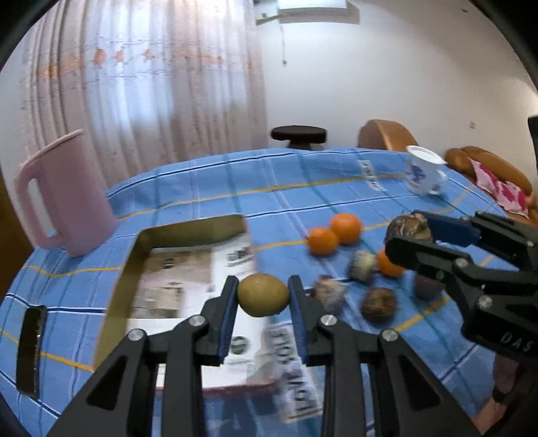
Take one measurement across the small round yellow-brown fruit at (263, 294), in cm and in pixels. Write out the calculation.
Physical span: about 2.3 cm
Endpoints: (260, 273), (266, 316)
Span in pixels = sqrt((266 - 260)^2 + (316 - 273)^2) = 43 px
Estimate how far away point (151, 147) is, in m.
1.030
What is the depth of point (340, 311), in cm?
18.4
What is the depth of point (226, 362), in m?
0.148
